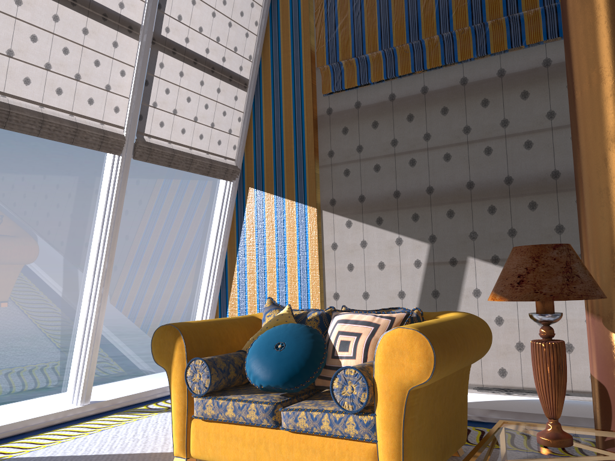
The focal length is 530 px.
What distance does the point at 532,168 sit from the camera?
423 cm

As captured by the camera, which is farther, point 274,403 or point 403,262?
point 403,262

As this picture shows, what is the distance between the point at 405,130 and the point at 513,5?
1.30 m

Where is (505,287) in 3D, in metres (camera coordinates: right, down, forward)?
(0.74, 0.20, 2.10)

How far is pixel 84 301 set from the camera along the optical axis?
34.2 ft

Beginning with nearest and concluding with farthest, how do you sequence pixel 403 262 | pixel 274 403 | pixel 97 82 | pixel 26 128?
pixel 274 403 < pixel 26 128 < pixel 97 82 < pixel 403 262

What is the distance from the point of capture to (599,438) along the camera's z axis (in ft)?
28.4

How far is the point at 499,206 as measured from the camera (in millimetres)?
4340

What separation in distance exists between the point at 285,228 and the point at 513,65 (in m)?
2.54

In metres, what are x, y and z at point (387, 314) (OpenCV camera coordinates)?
(0.39, 0.44, 3.01)

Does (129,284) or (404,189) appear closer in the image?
(404,189)

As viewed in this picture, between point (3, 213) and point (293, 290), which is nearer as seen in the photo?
point (293, 290)

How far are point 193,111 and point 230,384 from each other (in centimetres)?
285

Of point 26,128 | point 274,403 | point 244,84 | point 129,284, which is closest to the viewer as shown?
point 274,403

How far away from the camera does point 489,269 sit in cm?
435

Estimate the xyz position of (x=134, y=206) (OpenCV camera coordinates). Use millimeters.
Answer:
(-9786, -1557, 28217)

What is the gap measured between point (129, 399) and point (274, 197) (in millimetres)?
2355

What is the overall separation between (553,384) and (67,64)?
3.77m

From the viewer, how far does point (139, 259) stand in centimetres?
2820

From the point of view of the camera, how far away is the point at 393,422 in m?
2.40

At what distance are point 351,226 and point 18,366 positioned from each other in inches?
962

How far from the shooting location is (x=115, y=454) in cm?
337

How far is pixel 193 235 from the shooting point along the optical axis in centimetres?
3028
